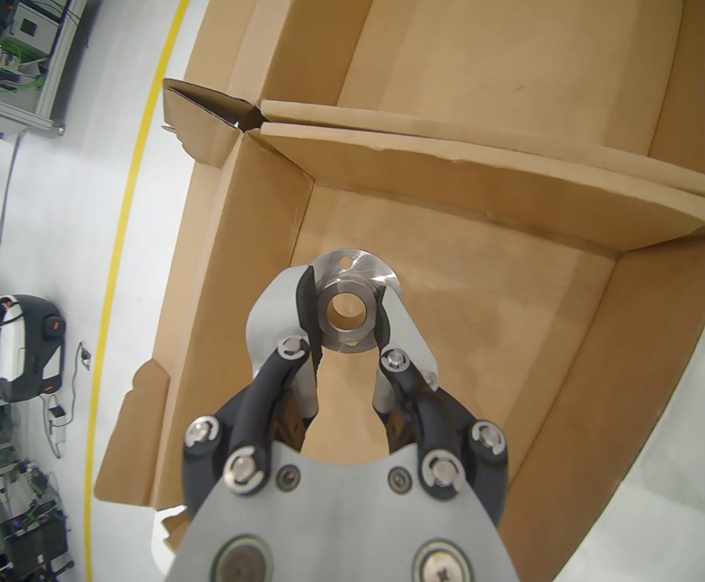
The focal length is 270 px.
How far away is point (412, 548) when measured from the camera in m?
0.05

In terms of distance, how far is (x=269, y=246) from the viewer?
200 millimetres

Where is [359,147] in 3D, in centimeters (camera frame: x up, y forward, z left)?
(7.3, 12.9, -0.8)

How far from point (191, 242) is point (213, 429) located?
0.36 metres

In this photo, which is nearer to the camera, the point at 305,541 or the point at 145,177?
the point at 305,541

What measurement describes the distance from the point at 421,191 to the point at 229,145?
0.436 ft

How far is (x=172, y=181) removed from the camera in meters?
1.28

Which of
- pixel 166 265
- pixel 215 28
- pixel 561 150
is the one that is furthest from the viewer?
pixel 166 265

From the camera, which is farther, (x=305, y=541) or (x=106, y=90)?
(x=106, y=90)

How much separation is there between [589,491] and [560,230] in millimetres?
122

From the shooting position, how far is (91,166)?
157.4 centimetres

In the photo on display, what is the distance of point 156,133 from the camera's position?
1.32 meters

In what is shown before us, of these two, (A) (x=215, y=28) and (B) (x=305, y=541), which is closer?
(B) (x=305, y=541)

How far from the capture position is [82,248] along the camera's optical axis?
1619 mm

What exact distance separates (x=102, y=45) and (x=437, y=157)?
2.78m

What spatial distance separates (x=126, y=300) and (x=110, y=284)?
192 mm

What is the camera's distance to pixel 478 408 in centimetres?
16.3

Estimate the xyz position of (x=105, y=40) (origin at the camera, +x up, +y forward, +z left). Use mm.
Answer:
(1733, 1559, 1629)

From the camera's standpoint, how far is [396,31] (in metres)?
0.18

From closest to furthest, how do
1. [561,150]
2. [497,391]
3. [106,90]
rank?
1. [561,150]
2. [497,391]
3. [106,90]

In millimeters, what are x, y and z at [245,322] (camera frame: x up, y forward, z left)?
(-22, 208, 78)

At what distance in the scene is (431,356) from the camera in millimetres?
92

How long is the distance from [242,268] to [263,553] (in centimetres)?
16.9
